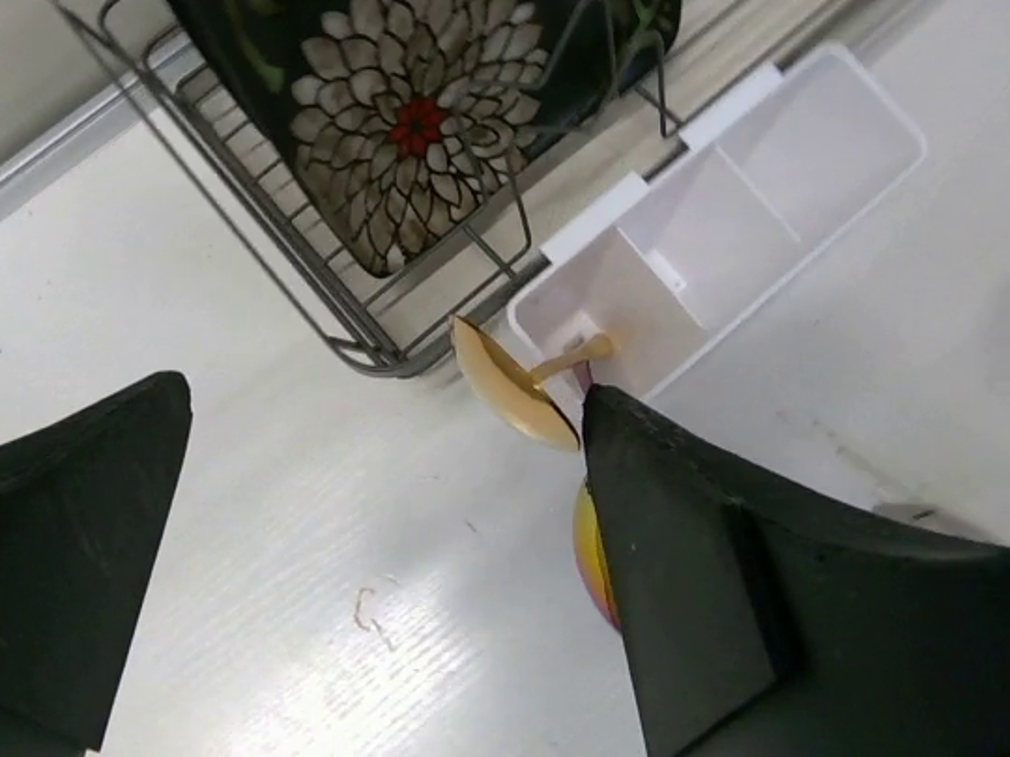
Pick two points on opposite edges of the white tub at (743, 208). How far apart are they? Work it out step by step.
Real size ≈ 5.4 cm
Opposite edges: (663, 174), (774, 292)
Apparent size = √((774 - 663)² + (292 - 174)²) = 162 px
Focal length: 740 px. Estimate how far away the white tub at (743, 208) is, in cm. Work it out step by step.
Distance = focal length × real size / apparent size = 740 × 5.4 / 162 = 24.7 cm
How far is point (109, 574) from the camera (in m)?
0.12
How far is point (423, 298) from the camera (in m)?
0.35
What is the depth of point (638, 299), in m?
0.24
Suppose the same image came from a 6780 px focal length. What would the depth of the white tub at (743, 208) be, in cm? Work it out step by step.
Distance = focal length × real size / apparent size = 6780 × 5.4 / 162 = 226.0 cm
